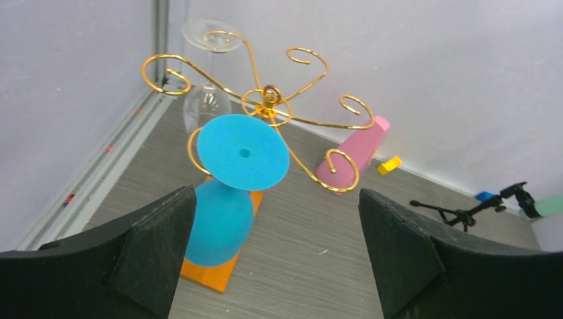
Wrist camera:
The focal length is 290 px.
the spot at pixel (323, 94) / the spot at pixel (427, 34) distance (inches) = 10
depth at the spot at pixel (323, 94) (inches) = 29
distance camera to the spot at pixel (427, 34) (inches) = 23
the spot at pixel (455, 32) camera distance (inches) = 22
